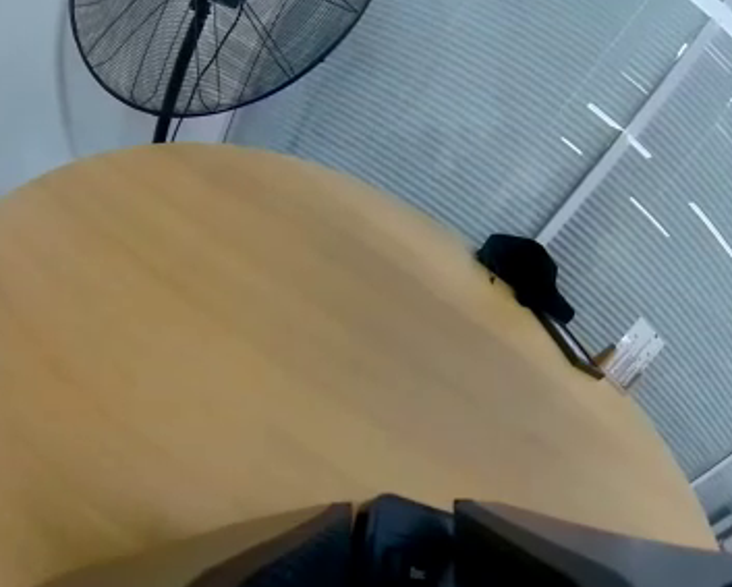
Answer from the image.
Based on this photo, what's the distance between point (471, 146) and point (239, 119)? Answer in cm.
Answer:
77.9cm
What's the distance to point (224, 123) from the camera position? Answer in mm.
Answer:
1051mm
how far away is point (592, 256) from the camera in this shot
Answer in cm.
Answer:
71.0cm
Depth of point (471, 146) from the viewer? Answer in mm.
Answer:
778mm
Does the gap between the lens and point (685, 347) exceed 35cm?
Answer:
yes
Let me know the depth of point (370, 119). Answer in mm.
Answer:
867mm
